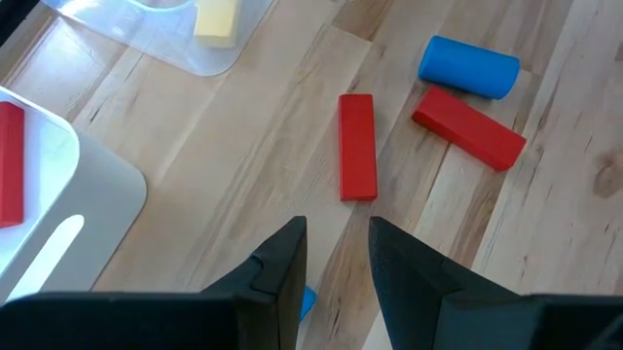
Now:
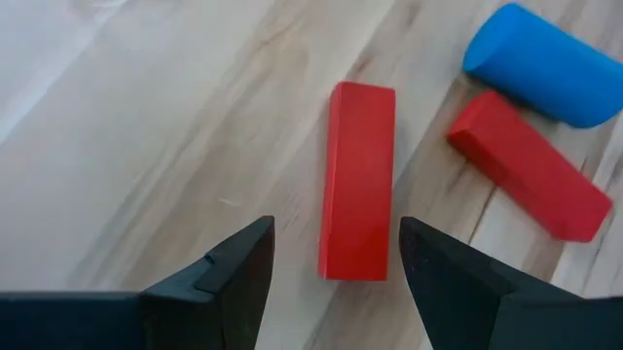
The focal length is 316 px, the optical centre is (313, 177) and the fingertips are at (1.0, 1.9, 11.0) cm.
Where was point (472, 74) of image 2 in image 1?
[425, 78]
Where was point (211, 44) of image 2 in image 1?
[271, 88]
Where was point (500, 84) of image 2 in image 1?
[444, 81]
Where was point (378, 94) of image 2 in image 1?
[362, 98]
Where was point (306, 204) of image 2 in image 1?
[331, 163]
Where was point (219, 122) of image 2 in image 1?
[279, 126]
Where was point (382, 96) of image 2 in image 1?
[364, 99]
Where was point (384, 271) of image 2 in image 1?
[376, 189]
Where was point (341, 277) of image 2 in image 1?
[351, 196]
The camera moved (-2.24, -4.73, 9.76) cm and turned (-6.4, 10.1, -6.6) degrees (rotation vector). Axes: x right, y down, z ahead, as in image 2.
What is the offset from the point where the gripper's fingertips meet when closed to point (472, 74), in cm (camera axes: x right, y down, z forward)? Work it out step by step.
Match in image 1: (425, 78)
Lens distortion: small
Without the rotation = (425, 78) rotated by (6.4, -10.1, 6.6) degrees = (381, 54)
Disparity in x = 381 - 472 = -91 px
Pixels from centre = 381 - 313 = 68 px
Depth = (focal length · move right - pixels from centre · move ahead) / disparity = (316 · (-2.24) - 68 · 9.76) / (-91) = (-707.84 - 663.68) / (-91) = -1371.52 / (-91) = 15.1 cm
Right of the camera = (x - centre x) · depth / focal length = (472 - 313) · 15.1 / 316 = 7.6 cm
Down from the camera = (y - centre y) · depth / focal length = (74 - 177) · 15.1 / 316 = -4.9 cm
From the fingertips = (right, down, depth) - fingertips = (7.6, -4.9, 15.1) - (1.0, 1.9, 11.0) = (6.6, -6.8, 4.1) cm
Would the fingertips close on that exact spot? no
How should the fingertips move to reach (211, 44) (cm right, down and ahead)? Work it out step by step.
Match in image 1: (271, 88)
Lens distortion: small, but the shift is too small to rely on once the turn is undone
Depth by eye ≈ 13.1 cm
Right of the camera = (x - centre x) · depth / focal length = (211 - 313) · 13.1 / 316 = -4.2 cm
Down from the camera = (y - centre y) · depth / focal length = (44 - 177) · 13.1 / 316 = -5.5 cm
From the fingertips = (right, down, depth) - fingertips = (-4.2, -5.5, 13.1) - (1.0, 1.9, 11.0) = (-5.2, -7.4, 2.1) cm
Would the fingertips close on that exact spot? no
